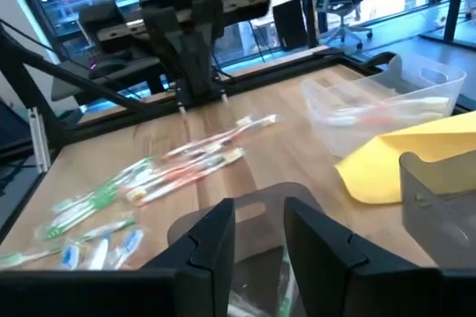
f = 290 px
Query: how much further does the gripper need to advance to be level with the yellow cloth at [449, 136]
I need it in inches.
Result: About 9.7 in along the axis.
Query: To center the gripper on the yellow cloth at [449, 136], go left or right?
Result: right
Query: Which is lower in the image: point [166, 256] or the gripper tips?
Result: Point [166, 256] is lower in the image.
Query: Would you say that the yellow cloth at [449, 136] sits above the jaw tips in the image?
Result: Yes.
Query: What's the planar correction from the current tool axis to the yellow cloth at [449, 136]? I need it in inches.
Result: It's 10.1 in to the right and 1.7 in down.
